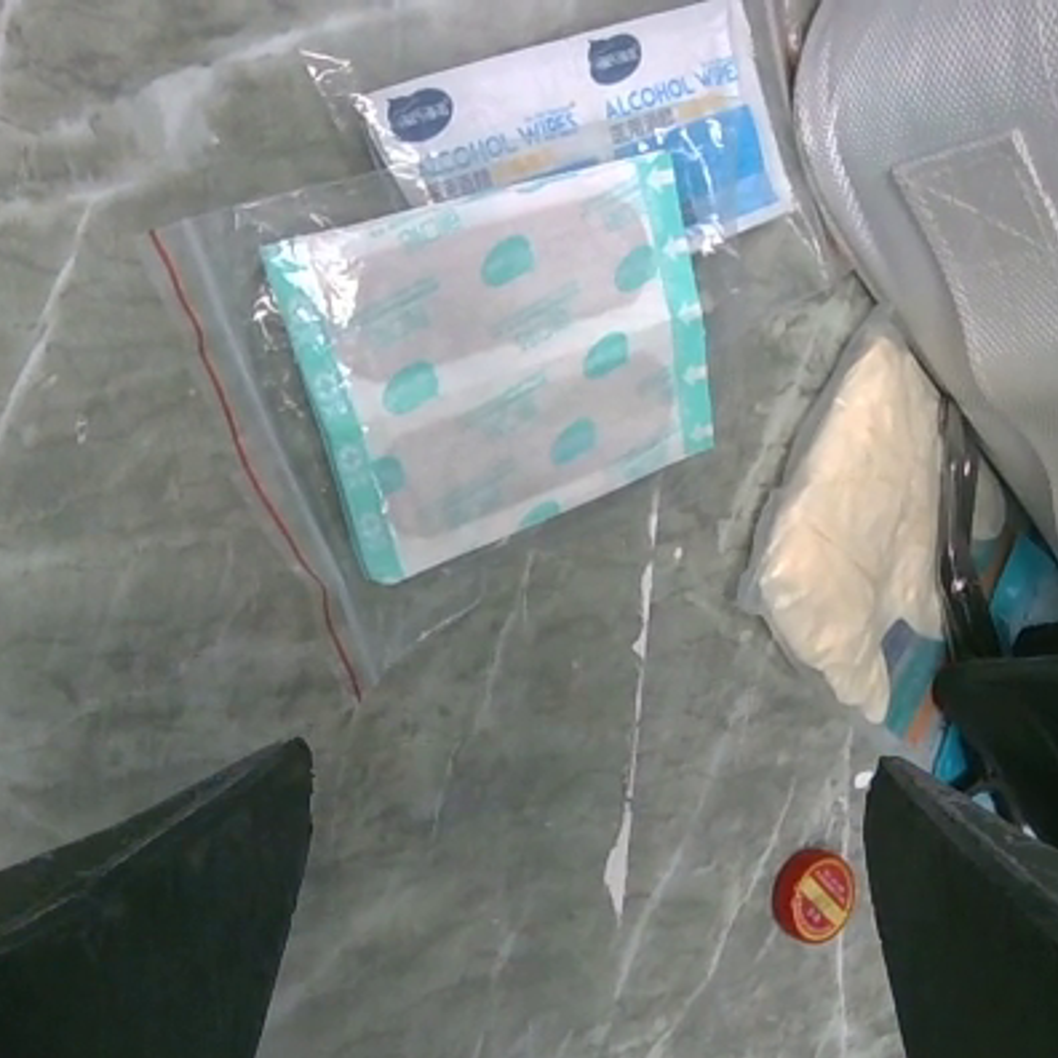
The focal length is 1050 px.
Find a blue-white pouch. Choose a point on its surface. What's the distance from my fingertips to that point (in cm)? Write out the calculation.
Where the fingertips would meet: pixel (585, 772), depth ≈ 14.9 cm
Blue-white pouch: pixel (503, 345), depth ≈ 20.7 cm
Ahead = object depth - fingertip depth = 20.7 - 14.9 = 5.8 cm
Right of the fingertips ≈ -1.8 cm
Down from the fingertips ≈ -7.7 cm
Distance = √(ahead² + right² + down²) = √(5.8² + (-1.8)² + (-7.7)²) = 9.8 cm
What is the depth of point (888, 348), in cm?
28.0
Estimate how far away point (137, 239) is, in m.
0.181
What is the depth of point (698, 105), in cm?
23.6
